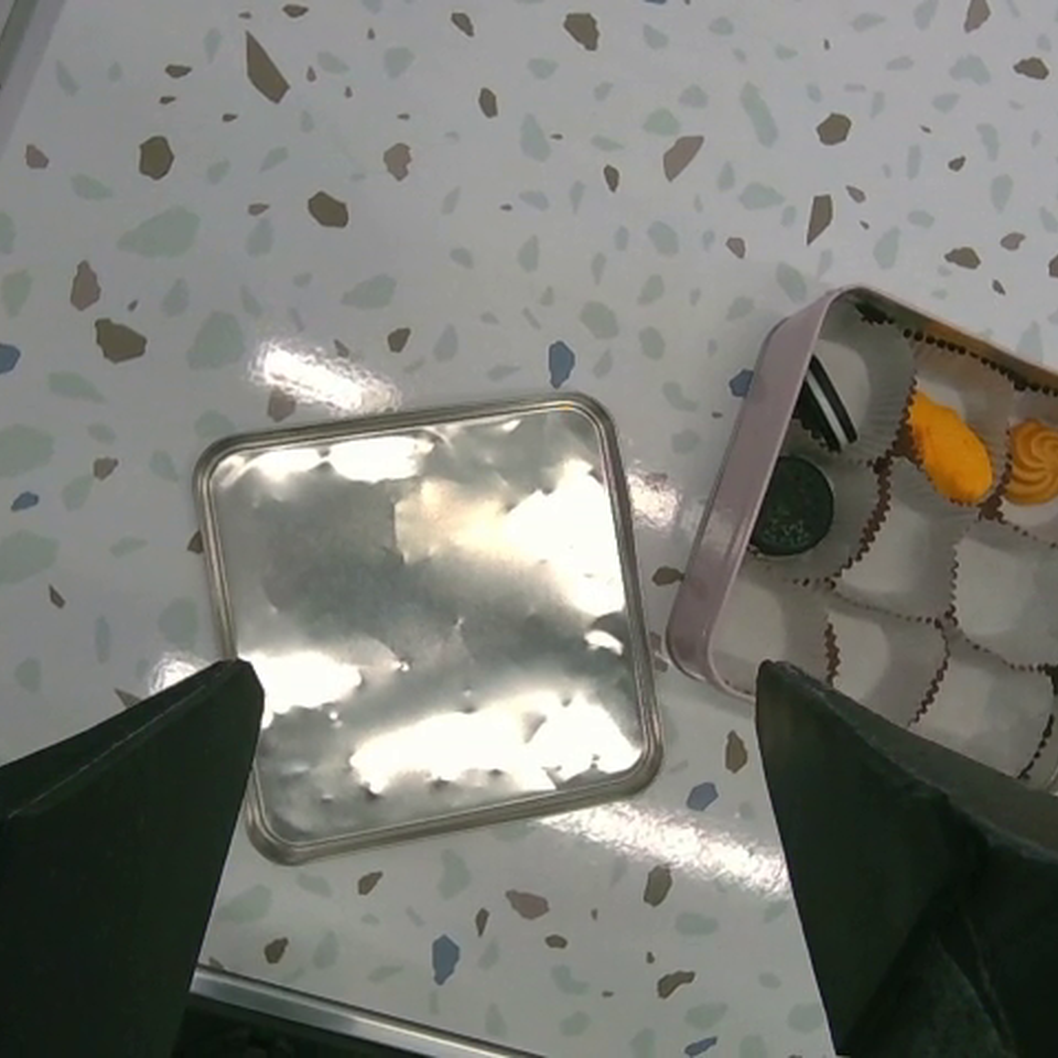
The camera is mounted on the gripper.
1. Looking at the shiny square lid located at <430, 620>, how wide is it? [centimeters] No need to be exact. Spell it out.
Eighteen centimetres.
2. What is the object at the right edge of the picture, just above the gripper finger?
It is an open pinkish tin with paper cups inside, some of them holding cookies.
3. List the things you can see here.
I can see a shiny square metal lid, an open pinkish tin, paper cups, a few cookies, an orange-yellow item, two dark gripper fingers and a speckled surface.
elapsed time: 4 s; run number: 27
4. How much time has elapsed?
The elapsed time is 4 s.
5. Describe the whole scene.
A gripper with two dark fingers is held over a pale, speckled terrazzo-style surface. A shiny metal lid lies near the middle, reflecting bright light. To its right is an open tin partly out of view, with a few treats in paper cups and several empty cups.
